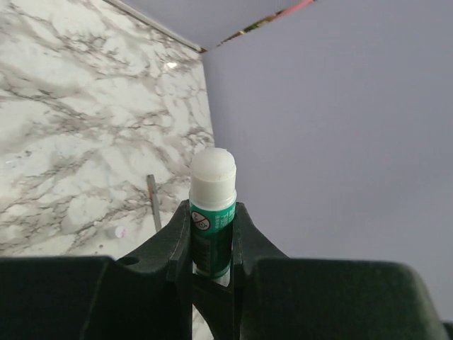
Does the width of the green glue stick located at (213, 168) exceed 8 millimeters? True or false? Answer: True
